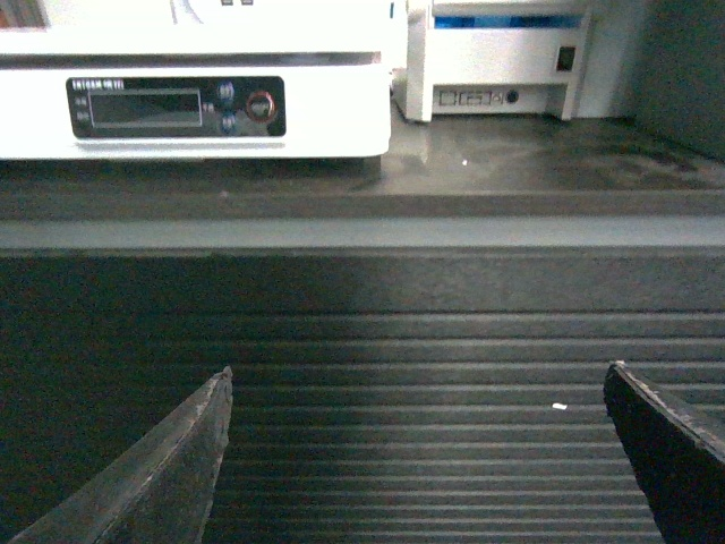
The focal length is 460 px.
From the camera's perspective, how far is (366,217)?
0.294 m

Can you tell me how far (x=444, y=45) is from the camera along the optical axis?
42.4cm

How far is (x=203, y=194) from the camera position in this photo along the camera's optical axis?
0.947 ft

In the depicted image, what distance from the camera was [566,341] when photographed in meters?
0.333

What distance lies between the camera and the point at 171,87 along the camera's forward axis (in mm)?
279

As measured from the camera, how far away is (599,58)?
17.12 inches

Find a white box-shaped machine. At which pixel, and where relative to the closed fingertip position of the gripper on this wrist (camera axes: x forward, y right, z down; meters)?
(499, 64), offset (0.329, 0.113, -0.228)

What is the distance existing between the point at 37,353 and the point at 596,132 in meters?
0.498

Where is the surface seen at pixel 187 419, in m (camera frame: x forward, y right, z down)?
(0.083, -0.033, 0.025)

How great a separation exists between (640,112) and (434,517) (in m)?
0.430

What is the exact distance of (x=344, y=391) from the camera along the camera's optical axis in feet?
1.166

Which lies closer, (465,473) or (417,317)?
(417,317)

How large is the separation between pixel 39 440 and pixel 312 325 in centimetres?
25.4

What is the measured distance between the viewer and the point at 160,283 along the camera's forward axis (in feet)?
1.020

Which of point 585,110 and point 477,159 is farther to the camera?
point 585,110

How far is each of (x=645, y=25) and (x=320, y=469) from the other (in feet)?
1.638

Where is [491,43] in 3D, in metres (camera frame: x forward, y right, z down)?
(0.419, 0.111, -0.219)

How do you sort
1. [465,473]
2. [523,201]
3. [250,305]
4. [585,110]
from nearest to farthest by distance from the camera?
[523,201], [250,305], [465,473], [585,110]
